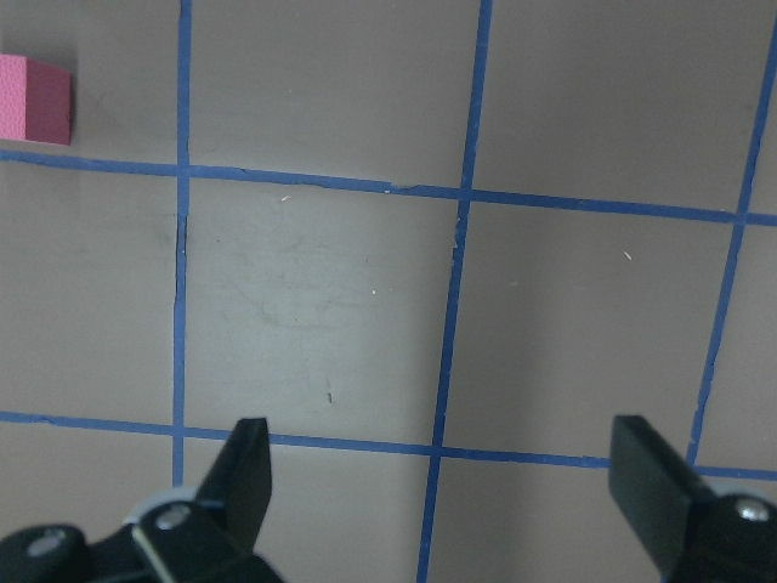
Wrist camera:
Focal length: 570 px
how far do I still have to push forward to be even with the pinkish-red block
about 287 mm
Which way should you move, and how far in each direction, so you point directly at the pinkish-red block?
left: 290 mm, up: 132 mm
